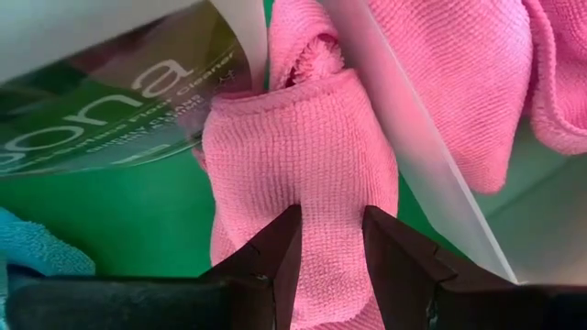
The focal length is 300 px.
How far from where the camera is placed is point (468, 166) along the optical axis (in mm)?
137

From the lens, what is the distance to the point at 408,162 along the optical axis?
138mm

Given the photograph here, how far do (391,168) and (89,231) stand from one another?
0.502 feet

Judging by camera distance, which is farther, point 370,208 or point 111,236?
point 111,236

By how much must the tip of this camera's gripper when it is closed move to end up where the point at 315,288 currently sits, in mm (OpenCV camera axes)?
(-3, 26, 2)

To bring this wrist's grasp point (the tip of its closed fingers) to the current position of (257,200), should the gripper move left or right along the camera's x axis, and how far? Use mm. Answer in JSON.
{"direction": "left", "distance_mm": 24}

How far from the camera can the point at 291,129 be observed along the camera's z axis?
0.316 feet

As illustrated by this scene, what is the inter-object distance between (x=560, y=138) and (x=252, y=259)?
0.450 ft

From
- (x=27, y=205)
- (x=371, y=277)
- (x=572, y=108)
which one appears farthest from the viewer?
(x=27, y=205)

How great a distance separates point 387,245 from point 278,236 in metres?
0.029

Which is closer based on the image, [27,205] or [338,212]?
[338,212]

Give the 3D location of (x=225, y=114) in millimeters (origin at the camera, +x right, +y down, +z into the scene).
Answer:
(-23, -17, 95)

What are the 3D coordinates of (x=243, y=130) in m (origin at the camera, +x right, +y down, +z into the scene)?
(-0.017, -0.012, 0.097)

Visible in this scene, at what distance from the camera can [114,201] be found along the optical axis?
6.00 inches

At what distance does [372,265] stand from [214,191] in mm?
61

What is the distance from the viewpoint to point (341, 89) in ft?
0.328

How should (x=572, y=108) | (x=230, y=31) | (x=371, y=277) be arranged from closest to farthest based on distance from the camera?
(x=230, y=31) < (x=371, y=277) < (x=572, y=108)

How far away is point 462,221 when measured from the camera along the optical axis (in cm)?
12.5

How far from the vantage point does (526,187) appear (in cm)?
17.3

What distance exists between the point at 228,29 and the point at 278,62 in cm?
4.0

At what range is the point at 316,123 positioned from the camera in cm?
9.7

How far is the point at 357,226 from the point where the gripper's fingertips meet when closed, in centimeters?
1.3

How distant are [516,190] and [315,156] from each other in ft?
0.471

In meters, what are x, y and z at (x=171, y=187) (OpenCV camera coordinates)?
(-0.065, 0.010, 0.155)

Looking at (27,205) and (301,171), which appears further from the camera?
(27,205)

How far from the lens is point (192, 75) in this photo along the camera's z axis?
67mm

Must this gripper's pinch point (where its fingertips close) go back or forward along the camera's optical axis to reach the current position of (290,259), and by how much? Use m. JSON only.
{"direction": "back", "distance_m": 0.032}
